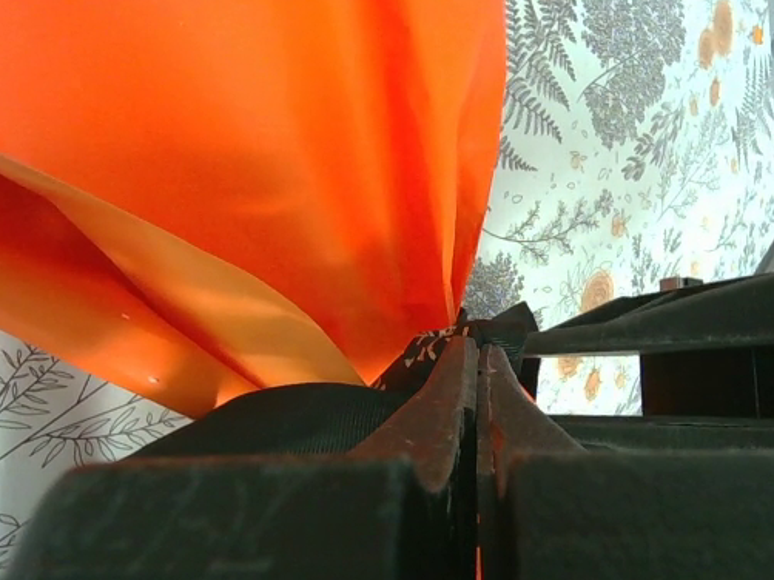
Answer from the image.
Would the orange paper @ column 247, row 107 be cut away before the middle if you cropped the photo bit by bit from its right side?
No.
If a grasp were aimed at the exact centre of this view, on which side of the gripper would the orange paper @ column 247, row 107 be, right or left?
Left.
